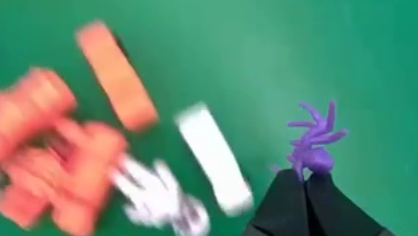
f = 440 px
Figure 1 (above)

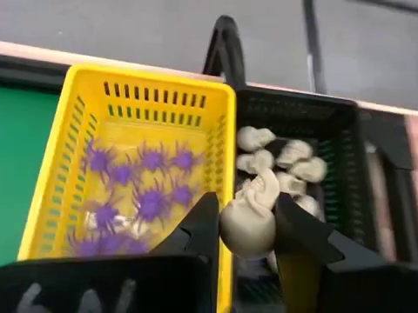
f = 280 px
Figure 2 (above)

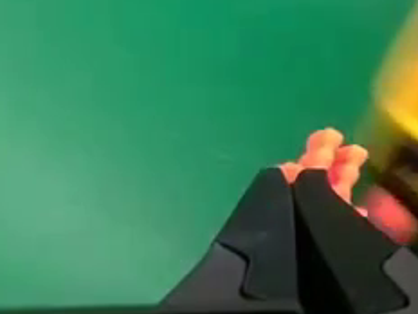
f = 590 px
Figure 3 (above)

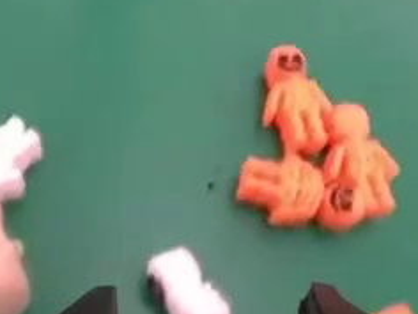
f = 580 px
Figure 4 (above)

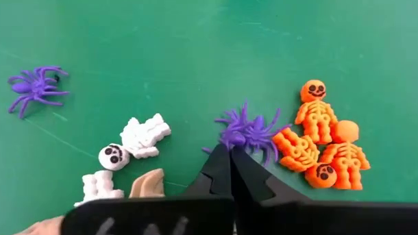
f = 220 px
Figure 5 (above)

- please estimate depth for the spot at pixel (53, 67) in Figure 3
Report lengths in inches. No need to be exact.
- 10 in
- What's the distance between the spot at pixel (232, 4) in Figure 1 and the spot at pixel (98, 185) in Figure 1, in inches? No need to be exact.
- 3 in
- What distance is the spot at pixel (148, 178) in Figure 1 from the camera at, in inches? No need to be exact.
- 6 in
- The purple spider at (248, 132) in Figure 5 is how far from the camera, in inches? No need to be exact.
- 5 in
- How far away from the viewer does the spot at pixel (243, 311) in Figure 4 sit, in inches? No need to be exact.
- 6 in
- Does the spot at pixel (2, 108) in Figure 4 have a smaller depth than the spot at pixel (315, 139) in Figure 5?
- Nope
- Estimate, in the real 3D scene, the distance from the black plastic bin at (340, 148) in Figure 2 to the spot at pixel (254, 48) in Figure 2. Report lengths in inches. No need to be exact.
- 50 in
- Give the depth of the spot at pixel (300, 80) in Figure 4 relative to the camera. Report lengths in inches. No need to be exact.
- 7 in
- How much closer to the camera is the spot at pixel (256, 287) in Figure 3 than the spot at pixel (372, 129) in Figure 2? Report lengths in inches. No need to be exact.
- 8 in
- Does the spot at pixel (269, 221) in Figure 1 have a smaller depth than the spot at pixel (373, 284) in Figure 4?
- Yep
